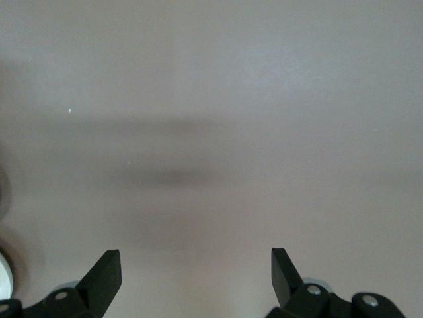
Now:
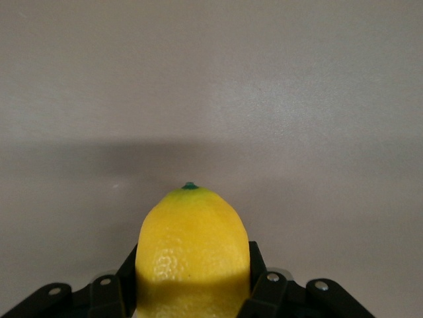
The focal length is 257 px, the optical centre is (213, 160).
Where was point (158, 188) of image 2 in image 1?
[152, 119]
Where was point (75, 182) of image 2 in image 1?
[115, 116]
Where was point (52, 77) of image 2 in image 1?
[103, 68]
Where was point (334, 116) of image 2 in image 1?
[231, 85]
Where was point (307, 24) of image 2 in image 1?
[217, 41]
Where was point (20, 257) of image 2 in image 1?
[91, 152]
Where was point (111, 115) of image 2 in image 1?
[130, 85]
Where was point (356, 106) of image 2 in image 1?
[241, 80]
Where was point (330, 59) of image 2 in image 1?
[228, 58]
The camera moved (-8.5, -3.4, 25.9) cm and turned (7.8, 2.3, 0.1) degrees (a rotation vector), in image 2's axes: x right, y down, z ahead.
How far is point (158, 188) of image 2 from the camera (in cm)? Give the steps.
Same point in image 1: (152, 119)
Lens distortion: small
Without the rotation = (152, 119) rotated by (-7.8, -2.3, -0.1) degrees = (142, 154)
Parallax in y = 154 - 188 = -34 px
Pixels from centre = 154 - 160 = -6 px
Depth = (focal length * move down - pixels from centre * move ahead) / parallax = (257 * (-3.4) - (-6) * 25.9) / (-34) = (-873.8 - (-155.4)) / (-34) = -718.4 / (-34) = 21.1 cm
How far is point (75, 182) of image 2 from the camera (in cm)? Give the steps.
Same point in image 1: (115, 116)
Lens distortion: small
Without the rotation = (115, 116) rotated by (-7.8, -2.3, -0.1) degrees = (104, 151)
Parallax in y = 151 - 182 = -31 px
Pixels from centre = 151 - 160 = -9 px
Depth = (focal length * move down - pixels from centre * move ahead) / parallax = (257 * (-3.4) - (-9) * 25.9) / (-31) = (-873.8 - (-233.1)) / (-31) = -640.7 / (-31) = 20.7 cm
